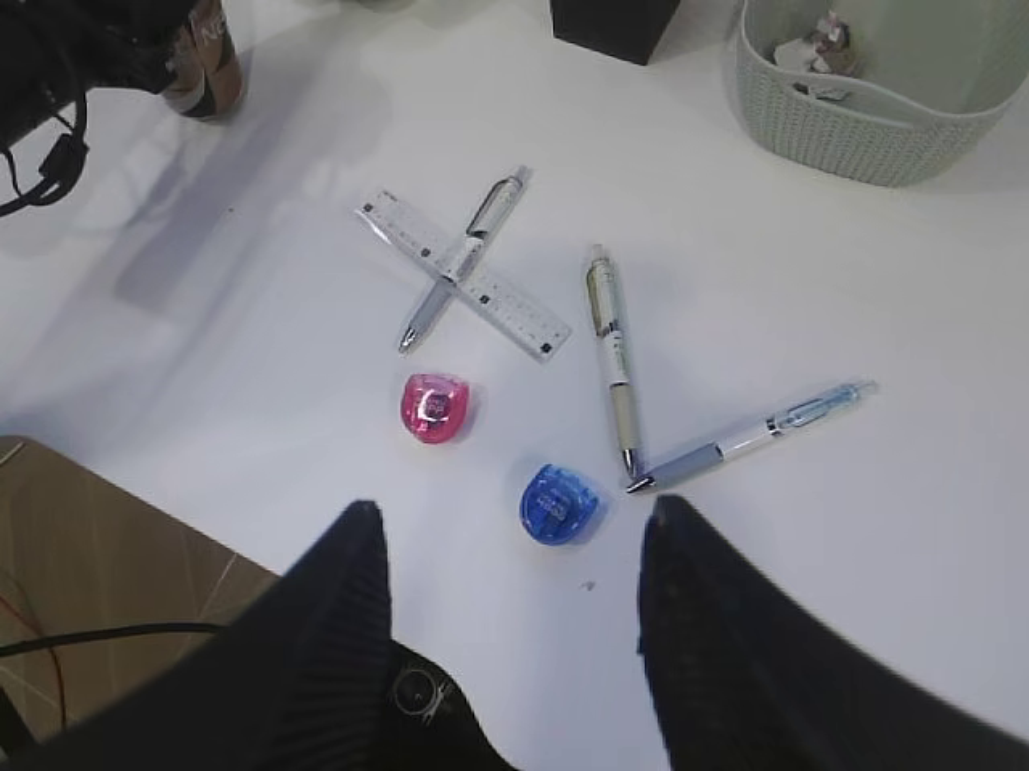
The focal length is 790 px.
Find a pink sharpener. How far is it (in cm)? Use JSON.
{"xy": [436, 407], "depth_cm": 46.0}
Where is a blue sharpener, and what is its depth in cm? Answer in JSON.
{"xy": [561, 503], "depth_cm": 43.0}
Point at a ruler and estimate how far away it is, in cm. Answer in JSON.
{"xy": [515, 310], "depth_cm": 49.2}
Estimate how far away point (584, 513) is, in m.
0.430
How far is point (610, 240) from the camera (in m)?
0.504
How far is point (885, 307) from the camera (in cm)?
46.2
